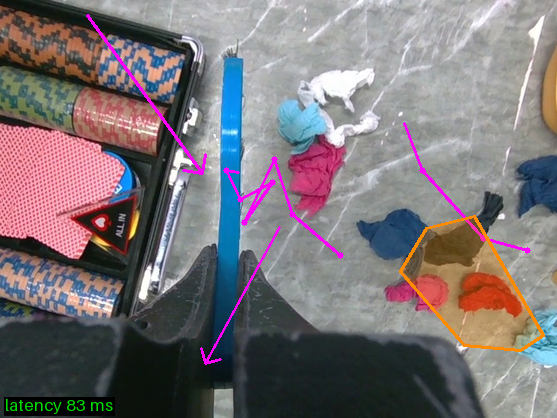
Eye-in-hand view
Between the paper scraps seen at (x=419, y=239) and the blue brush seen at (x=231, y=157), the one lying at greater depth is the paper scraps.
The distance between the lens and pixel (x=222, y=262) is 0.120 m.
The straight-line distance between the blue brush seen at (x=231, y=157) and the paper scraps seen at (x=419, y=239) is 0.246 m.
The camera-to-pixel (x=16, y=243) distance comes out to 0.295 m.
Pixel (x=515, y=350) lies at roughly 0.354 m from the camera.
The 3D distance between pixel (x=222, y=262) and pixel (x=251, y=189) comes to 0.215 m.
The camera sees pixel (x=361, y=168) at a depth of 0.338 m.
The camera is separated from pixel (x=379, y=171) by 0.339 m.
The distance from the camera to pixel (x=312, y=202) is 0.325 m.
